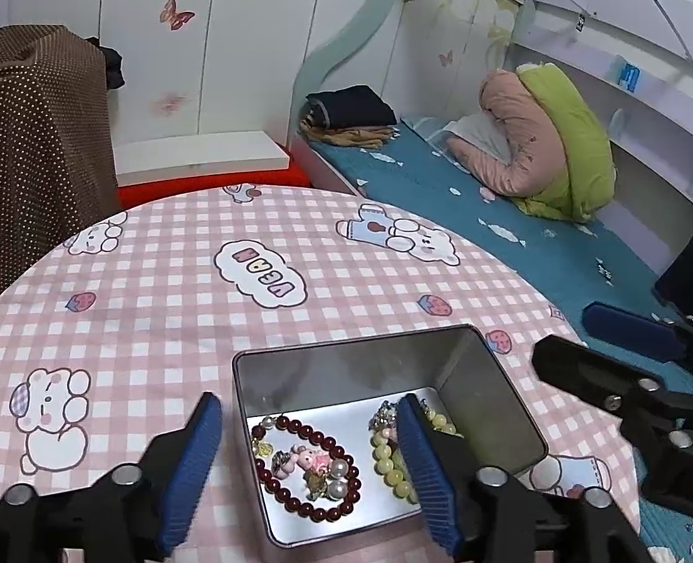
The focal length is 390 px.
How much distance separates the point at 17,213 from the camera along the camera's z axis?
510 mm

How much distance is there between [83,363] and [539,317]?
40.6 cm

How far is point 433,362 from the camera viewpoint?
0.24 meters

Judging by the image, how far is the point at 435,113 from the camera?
1763 mm

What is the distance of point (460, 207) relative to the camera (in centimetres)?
118.6

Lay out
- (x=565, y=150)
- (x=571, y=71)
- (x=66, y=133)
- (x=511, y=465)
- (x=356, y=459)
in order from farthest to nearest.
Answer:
(x=571, y=71) → (x=565, y=150) → (x=66, y=133) → (x=356, y=459) → (x=511, y=465)

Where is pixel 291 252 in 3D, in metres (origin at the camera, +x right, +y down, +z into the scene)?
(-0.051, -0.027, 0.356)

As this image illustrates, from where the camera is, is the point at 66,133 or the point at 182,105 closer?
the point at 66,133

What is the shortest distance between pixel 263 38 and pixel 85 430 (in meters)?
1.45

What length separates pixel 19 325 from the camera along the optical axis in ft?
0.72

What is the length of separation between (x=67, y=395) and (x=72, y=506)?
18.4 centimetres

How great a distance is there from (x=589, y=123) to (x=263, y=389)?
5.232ft

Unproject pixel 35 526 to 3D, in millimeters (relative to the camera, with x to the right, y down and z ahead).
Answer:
(-60, 48, 45)

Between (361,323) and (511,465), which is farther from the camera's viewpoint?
(361,323)

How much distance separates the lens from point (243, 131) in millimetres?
1431

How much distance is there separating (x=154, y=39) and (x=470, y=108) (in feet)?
5.01

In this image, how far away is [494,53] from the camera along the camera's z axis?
1659 millimetres

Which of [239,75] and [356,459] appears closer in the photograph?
[356,459]

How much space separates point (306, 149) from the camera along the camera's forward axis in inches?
54.94

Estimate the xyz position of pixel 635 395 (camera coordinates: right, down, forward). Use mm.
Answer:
(92, 34, 93)

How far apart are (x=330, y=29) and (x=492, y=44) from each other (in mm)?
910

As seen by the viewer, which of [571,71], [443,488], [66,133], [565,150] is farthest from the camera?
[571,71]

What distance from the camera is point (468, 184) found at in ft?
4.48
